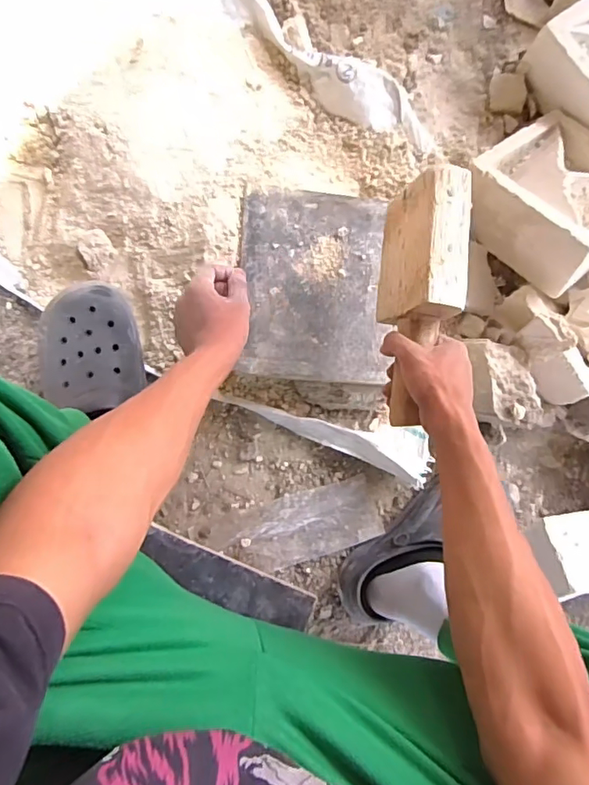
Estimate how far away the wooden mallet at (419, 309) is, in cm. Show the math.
Edge pixels: (430, 169), (412, 427)
Actual size ≈ 26.8 cm
Apparent size = √((430 - 412)² + (427 - 169)²) = 259 px
Focal length ≈ 510 px
Distance from the camera = focal length × actual size / apparent size = 510 × 26.8 / 259 = 52.8 cm
